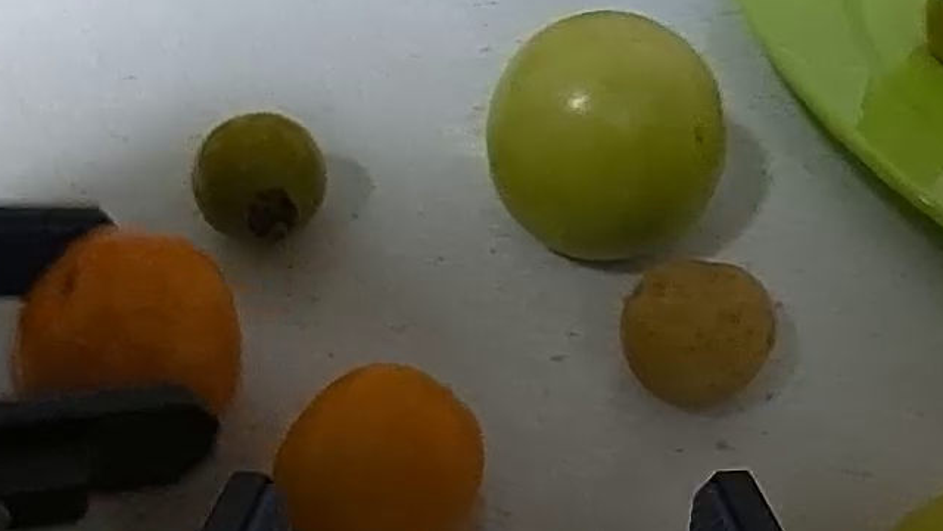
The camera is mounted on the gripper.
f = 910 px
### Which of the small brown round fruit at (700,325) or the orange fruit at (382,465) would a wiper moving upward from the image's bottom border reach sooner?
A: the orange fruit B: the small brown round fruit
A: the orange fruit

### If a detector's box slid from the orange fruit at (382,465) onto the small brown round fruit at (700,325) by mistake, did it slide right or left?
A: left B: right
B: right

### If the orange fruit at (382,465) tows the small brown round fruit at (700,325) behind it, which way is the pair heading in the image, right or left?
A: left B: right
A: left

